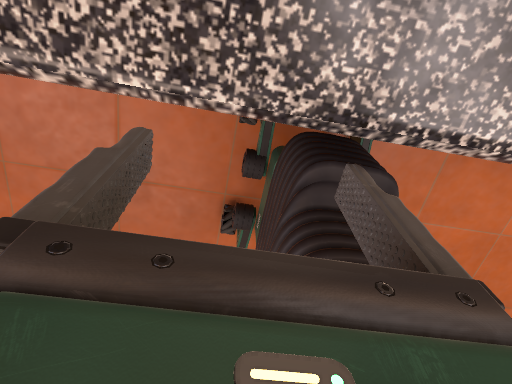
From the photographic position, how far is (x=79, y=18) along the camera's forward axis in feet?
0.718

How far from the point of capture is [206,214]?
1341 millimetres

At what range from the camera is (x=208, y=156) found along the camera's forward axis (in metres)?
1.222

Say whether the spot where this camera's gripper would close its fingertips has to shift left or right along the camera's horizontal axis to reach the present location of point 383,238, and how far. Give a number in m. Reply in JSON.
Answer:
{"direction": "right", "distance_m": 0.057}

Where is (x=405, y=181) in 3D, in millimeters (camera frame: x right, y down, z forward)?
(612, -43, 1304)

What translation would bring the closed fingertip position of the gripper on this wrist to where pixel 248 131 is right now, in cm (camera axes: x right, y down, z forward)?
(-2.4, -20.9, 99.8)

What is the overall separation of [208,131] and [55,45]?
3.147 ft

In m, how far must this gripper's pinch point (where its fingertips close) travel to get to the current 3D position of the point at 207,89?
0.094

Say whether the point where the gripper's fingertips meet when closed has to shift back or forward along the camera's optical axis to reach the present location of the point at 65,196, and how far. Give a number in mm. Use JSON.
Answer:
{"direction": "back", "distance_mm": 86}

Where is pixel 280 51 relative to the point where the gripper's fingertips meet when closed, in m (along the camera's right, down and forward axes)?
(0.022, -0.088, 0.048)

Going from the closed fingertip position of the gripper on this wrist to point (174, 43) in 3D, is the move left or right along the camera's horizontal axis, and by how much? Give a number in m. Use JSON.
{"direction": "left", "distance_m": 0.055}

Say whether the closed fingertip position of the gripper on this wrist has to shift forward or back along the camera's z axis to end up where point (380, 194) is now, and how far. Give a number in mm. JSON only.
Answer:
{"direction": "back", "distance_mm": 34}

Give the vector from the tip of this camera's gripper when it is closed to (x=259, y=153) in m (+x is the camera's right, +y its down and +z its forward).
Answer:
(0.014, -0.100, 0.765)

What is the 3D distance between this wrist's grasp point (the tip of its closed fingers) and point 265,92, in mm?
88

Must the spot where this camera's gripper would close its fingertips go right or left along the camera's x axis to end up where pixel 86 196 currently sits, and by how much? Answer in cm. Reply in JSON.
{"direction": "left", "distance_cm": 5.1}

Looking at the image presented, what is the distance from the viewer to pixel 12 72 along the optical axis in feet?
0.801

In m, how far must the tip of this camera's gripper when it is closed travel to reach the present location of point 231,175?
1.083

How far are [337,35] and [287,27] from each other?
3.7 cm

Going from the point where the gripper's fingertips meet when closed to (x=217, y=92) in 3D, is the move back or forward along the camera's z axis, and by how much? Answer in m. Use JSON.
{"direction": "forward", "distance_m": 0.062}

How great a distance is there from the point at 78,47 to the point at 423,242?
25.0cm
